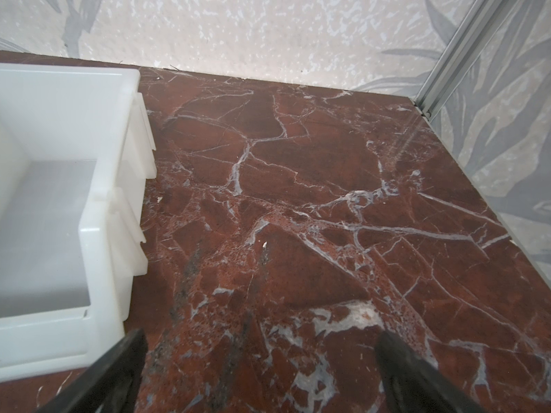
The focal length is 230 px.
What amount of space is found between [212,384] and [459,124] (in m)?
0.480

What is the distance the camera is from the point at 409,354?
7.9 cm

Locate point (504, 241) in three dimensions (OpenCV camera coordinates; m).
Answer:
(0.220, 0.031, 0.244)

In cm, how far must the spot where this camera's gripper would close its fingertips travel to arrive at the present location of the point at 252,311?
7.0

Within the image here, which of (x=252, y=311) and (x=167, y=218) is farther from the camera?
(x=167, y=218)

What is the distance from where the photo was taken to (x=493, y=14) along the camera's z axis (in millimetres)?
351

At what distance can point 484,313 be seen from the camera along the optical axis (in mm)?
194

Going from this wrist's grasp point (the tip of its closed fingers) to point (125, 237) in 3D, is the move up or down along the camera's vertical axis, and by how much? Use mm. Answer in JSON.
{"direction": "up", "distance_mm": 34}

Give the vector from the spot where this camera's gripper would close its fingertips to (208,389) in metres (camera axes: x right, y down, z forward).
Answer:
(-0.031, 0.048, 0.038)

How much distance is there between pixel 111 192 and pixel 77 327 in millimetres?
62

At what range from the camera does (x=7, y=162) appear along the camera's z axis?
0.168 meters

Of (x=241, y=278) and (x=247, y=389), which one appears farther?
(x=241, y=278)

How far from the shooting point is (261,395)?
0.443 feet

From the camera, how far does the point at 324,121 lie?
0.322 m

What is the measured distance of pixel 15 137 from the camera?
175mm

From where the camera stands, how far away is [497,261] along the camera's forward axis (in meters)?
0.227

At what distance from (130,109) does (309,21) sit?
1.072ft

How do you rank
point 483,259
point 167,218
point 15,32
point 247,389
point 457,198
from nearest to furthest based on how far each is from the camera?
point 247,389, point 167,218, point 483,259, point 457,198, point 15,32

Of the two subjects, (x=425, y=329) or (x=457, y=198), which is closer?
(x=425, y=329)

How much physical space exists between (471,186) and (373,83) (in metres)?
0.239

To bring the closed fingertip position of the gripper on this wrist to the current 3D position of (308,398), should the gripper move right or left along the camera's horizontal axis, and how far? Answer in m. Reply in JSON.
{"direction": "right", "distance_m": 0.027}

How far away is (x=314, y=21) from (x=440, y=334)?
39.8cm

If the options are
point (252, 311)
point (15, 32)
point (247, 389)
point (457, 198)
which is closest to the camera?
point (247, 389)

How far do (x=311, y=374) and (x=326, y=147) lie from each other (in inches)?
8.72

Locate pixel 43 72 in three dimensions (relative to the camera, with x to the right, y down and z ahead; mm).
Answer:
(-165, -89, 153)

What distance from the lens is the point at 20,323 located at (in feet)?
0.318

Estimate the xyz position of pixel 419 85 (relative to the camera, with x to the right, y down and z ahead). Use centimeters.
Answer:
(25.5, -20.3, 43.9)
